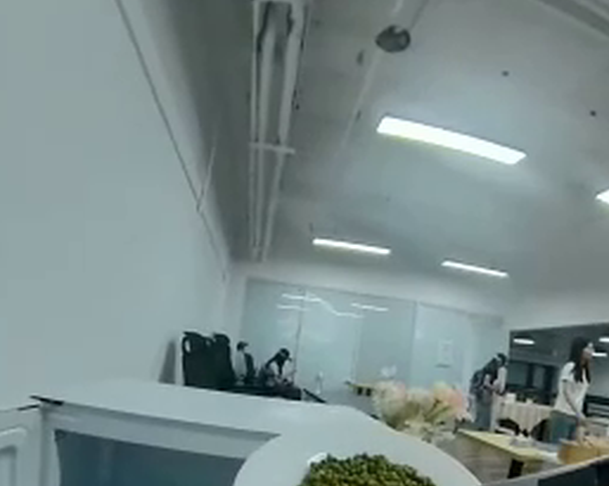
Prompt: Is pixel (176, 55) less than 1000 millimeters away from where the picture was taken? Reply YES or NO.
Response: NO

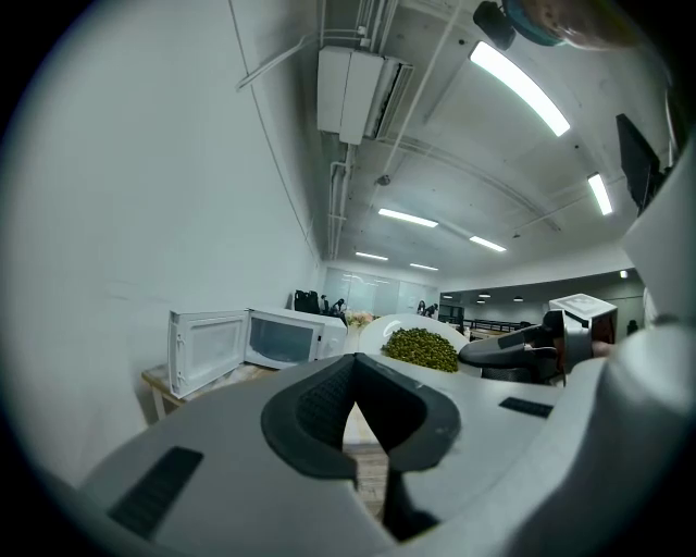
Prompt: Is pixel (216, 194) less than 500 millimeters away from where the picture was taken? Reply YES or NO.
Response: NO

